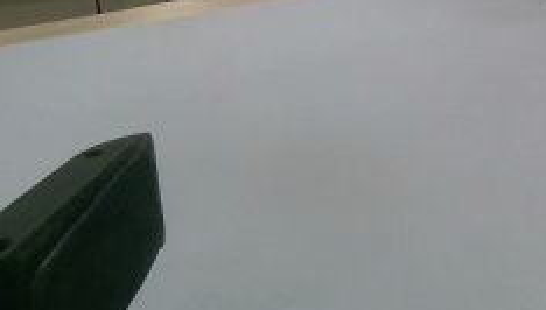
Is the spot at pixel [292, 287] more than 0.3 metres from where the picture was taken? -> no
How long would a straight line from the spot at pixel [458, 189] to the spot at pixel [369, 148] be (m)? -> 0.053 metres
Depth to the spot at pixel [369, 148], please. Use m. -> 0.263 metres
Check if the spot at pixel [192, 220] is closer to camera than the spot at pixel [325, 308]. -> no
